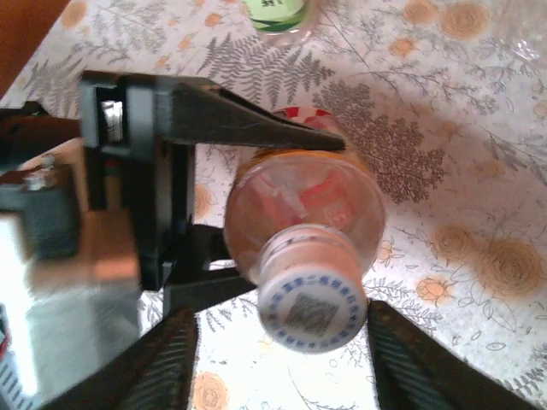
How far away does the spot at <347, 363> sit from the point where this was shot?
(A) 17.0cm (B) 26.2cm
B
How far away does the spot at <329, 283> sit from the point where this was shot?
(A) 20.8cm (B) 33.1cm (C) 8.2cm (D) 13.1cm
C
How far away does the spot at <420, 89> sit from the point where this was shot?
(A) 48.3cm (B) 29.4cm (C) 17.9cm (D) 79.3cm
B
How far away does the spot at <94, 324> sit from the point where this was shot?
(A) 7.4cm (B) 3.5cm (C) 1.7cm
A
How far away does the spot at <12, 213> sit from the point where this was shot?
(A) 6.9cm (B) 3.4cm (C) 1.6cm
A
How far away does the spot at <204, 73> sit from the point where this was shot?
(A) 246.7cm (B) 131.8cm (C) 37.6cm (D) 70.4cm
C
